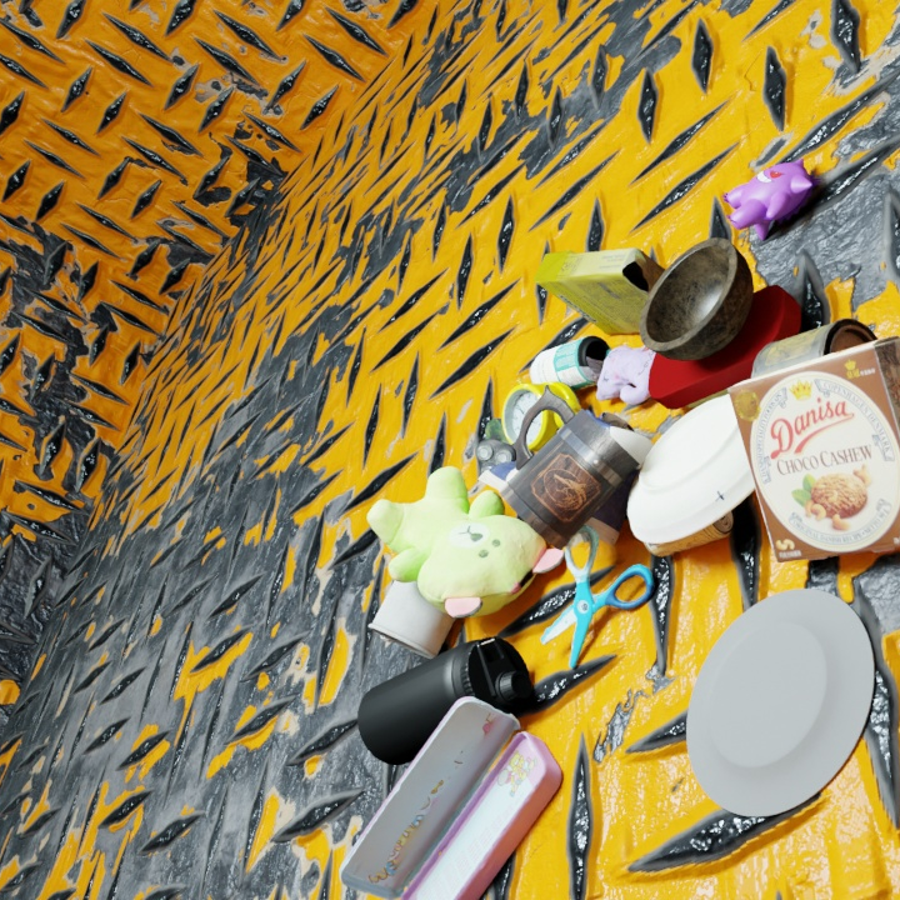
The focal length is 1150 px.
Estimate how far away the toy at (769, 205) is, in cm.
115.3
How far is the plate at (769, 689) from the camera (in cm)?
85.9
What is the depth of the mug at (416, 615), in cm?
128.2
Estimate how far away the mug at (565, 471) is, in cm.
104.9
